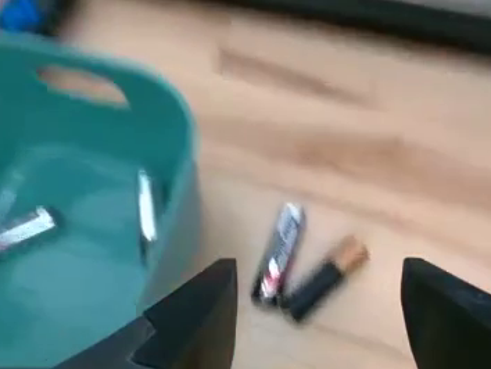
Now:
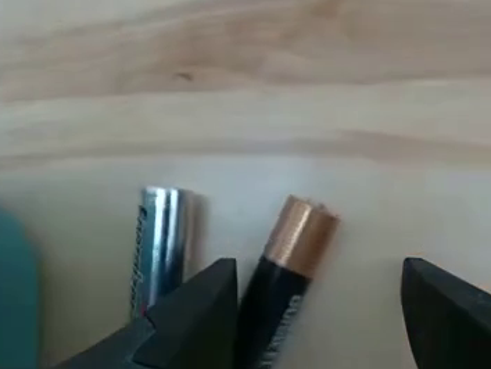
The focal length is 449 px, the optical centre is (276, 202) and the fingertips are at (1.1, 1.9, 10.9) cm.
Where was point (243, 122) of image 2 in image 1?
[334, 192]
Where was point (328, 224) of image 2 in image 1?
[364, 249]
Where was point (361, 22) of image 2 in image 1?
[400, 164]
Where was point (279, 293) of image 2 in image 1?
[329, 279]
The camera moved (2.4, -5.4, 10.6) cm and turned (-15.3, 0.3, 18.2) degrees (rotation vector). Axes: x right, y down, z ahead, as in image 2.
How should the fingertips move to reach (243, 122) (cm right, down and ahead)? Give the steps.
Match in image 1: (334, 192)
Lens distortion: small
With the camera's turn undone = (334, 192) rotated by (15.3, -0.3, -18.2) degrees = (308, 52)
Disparity in y = 52 − 122 = -70 px
Pixels from centre = 52 − 202 = -150 px
Depth = (focal length × move down − pixels from centre × move ahead) ÷ disparity = (449 × (-5.4) − (-150) × 10.6) ÷ (-70) = (-2424.6 − (-1590)) ÷ (-70) = -834.6 ÷ (-70) = 11.9 cm
Right of the camera = (x − centre x) × depth ÷ focal length = (243 − 276) × 11.9 ÷ 449 = -0.9 cm
Down from the camera = (y − centre y) × depth ÷ focal length = (122 − 202) × 11.9 ÷ 449 = -2.1 cm
From the fingertips = (right, down, depth) − fingertips = (-0.9, -2.1, 11.9) − (1.1, 1.9, 10.9) = (-2.0, -4.0, 1.0) cm
Between the fingers? no
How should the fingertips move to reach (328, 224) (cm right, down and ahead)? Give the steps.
Match in image 1: (364, 249)
Lens distortion: small
With the camera's turn undone = (364, 249) rotated by (15.3, -0.3, -18.2) degrees = (354, 100)
Disparity in y = 100 − 224 = -124 px
Pixels from centre = 100 − 202 = -102 px
Depth = (focal length × move down − pixels from centre × move ahead) ÷ disparity = (449 × (-5.4) − (-102) × 10.6) ÷ (-124) = (-2424.6 − (-1081.2)) ÷ (-124) = -1343.4 ÷ (-124) = 10.8 cm
Right of the camera = (x − centre x) × depth ÷ focal length = (328 − 276) × 10.8 ÷ 449 = 1.3 cm
Down from the camera = (y − centre y) × depth ÷ focal length = (224 − 202) × 10.8 ÷ 449 = 0.5 cm
From the fingertips = (right, down, depth) − fingertips = (1.3, 0.5, 10.8) − (1.1, 1.9, 10.9) = (0.2, -1.4, -0.1) cm
Between the fingers? maybe
